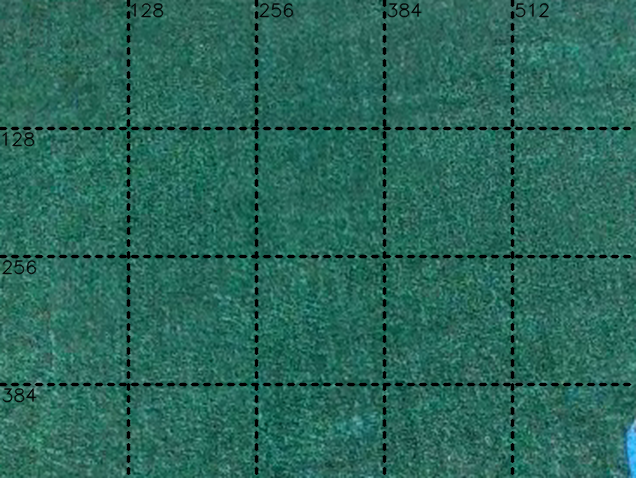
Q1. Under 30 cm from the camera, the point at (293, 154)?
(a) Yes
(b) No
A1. (b) No

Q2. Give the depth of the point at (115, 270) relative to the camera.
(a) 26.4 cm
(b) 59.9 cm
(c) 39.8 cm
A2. (c) 39.8 cm

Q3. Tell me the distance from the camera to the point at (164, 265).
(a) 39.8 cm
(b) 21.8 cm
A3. (a) 39.8 cm

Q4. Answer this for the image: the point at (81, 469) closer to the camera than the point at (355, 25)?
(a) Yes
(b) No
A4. (a) Yes

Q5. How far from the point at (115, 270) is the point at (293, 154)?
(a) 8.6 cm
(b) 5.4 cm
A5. (a) 8.6 cm

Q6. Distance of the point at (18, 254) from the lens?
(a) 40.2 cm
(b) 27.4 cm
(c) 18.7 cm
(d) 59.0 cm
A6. (a) 40.2 cm

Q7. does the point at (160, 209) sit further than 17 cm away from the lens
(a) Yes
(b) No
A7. (a) Yes

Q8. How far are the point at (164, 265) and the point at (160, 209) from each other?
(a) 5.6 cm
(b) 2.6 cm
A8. (b) 2.6 cm

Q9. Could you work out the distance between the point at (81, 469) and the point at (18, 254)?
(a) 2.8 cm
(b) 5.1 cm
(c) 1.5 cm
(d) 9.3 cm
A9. (d) 9.3 cm

